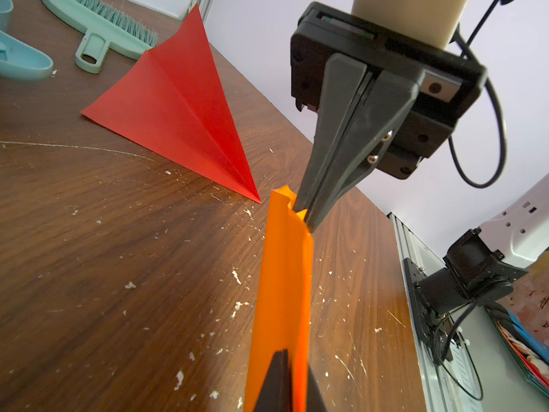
Operator: Tell me the along-axis distance from the gripper's tips to the folded red paper at <177, 106>. (in inches) Answer in JSON.
Robot: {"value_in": 10.7}
Operator: sideways + vertical offset from gripper axis to the folded red paper at <177, 106>
(in inches) Answer in JSON. Count left and up as positive.
Robot: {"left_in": 5.6, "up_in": 3.1}
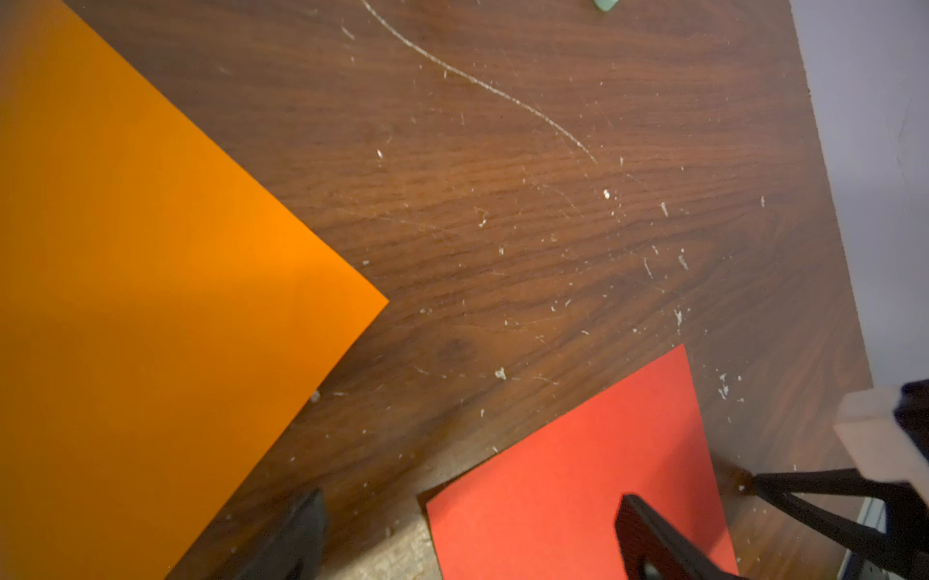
Operator: Tell me the along-axis distance from the gripper's tips to the orange paper at <125, 300>. (in inches) Answer in JSON.
Robot: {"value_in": 0.6}
Operator: sideways + vertical offset from gripper axis to the orange paper at <125, 300>
(in inches) Answer in JSON. Positive means left and up.
Robot: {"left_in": 3.5, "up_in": 2.1}
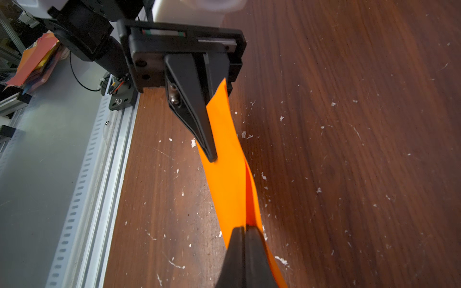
Operator: Tell me the along-axis distance from the gripper's tips to the paper at <229, 174>. (in inches) Answer in JSON.
Robot: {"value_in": 0.9}
Operator: sideways + vertical offset from gripper axis to the paper at <229, 174>
(in inches) Answer in JSON. Count left and up as positive.
Robot: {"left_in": 0.2, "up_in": 1.0}
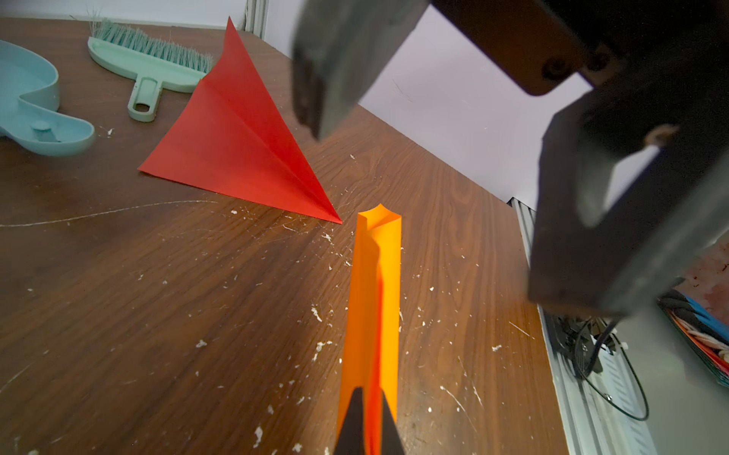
Operator: Tell me the along-axis distance from the gripper's tips to the red paper at <237, 134>. (in inches) Answer in JSON.
Robot: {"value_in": 10.5}
Operator: sideways + vertical offset from gripper axis to the red paper at <237, 134>
(in inches) Answer in JSON. Positive means left and up.
Robot: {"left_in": 6.0, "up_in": 2.5}
